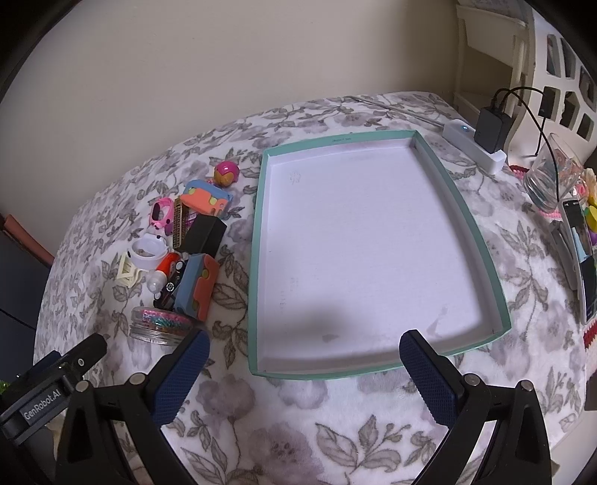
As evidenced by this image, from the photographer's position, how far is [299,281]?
0.229m

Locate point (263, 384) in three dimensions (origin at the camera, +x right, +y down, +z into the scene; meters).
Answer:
(-0.036, 0.112, 0.189)

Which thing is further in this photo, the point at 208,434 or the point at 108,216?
the point at 108,216

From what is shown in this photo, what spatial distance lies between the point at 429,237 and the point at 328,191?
13.4 cm

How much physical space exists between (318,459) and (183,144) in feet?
2.115

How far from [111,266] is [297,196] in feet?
1.199

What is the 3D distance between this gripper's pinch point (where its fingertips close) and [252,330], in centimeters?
7.8

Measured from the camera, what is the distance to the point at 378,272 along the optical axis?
0.216 m

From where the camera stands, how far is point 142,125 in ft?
1.400

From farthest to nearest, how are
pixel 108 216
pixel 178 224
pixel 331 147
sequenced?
1. pixel 108 216
2. pixel 331 147
3. pixel 178 224

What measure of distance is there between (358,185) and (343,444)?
28.2cm

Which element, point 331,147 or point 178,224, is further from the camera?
point 331,147

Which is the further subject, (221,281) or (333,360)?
(221,281)

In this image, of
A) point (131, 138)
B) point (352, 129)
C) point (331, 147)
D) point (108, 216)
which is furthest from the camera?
point (131, 138)

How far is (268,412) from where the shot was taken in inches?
6.87

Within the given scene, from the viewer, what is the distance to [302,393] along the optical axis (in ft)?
0.586

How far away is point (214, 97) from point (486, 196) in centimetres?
58.2

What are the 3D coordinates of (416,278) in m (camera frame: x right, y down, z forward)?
(0.110, 0.015, 0.204)

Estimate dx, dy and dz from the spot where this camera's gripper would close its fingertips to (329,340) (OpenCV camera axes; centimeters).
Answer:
(2.2, 3.2, 6.6)

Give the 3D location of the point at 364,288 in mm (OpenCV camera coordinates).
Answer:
(58, 24, 211)

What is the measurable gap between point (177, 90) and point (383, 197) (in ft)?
1.763

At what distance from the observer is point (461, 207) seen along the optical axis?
20.7cm

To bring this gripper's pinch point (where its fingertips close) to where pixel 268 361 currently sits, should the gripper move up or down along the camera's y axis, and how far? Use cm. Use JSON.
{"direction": "down", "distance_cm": 5.4}

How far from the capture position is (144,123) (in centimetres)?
42.2

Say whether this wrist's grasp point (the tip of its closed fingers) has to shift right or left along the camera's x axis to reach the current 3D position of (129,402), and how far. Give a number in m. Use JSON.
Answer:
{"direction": "left", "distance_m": 0.057}

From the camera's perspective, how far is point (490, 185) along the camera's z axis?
235 millimetres

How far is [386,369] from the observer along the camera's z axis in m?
0.154
